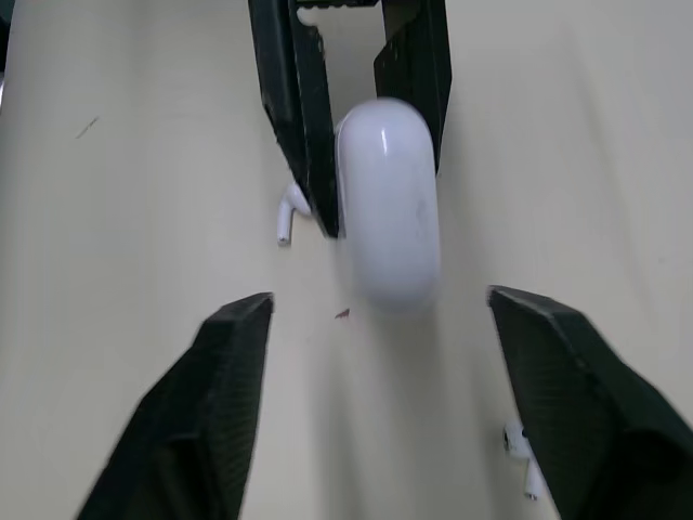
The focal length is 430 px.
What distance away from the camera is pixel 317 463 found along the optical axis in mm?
169

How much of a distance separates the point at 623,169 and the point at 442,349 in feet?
0.420

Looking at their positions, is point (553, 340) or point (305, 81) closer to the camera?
point (553, 340)

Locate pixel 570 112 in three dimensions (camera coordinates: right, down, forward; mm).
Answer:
(111, -75, 210)

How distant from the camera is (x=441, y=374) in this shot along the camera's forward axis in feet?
0.588

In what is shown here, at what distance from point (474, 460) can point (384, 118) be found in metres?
0.143

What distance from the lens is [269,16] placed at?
100mm

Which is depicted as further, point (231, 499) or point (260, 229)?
point (260, 229)

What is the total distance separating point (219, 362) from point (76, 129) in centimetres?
18.5

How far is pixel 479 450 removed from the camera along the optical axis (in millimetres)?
172

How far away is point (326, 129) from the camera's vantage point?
10.1cm

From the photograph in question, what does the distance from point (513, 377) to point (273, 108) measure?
0.267 ft

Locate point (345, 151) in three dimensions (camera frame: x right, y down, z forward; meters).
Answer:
(-0.001, -0.026, 0.099)

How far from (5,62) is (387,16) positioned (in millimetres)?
198

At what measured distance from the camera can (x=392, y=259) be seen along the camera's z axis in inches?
3.62

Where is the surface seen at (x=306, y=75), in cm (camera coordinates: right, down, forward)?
(-1.0, -4.4, 10.0)

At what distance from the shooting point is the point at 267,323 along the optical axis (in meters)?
0.096

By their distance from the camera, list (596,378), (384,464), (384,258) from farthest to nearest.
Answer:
1. (384,464)
2. (384,258)
3. (596,378)

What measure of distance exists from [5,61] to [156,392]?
9.16 inches

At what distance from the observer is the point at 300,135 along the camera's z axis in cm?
10.0

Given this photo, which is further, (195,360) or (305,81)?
(305,81)

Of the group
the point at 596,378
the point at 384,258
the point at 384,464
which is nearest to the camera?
the point at 596,378

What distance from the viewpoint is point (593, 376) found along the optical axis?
0.064m
